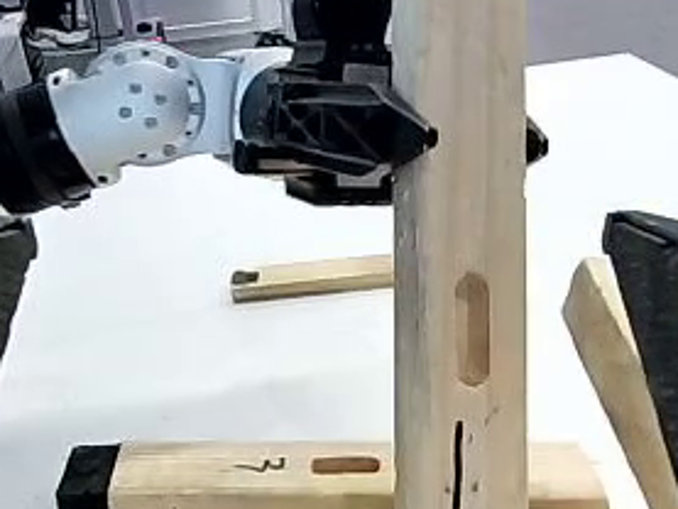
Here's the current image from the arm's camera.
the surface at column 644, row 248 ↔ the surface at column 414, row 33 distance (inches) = 5.1
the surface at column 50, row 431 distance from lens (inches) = 15.8
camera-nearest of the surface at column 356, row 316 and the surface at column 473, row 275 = surface at column 473, row 275
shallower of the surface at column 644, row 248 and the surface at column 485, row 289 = surface at column 644, row 248
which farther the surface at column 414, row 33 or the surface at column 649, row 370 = surface at column 414, row 33
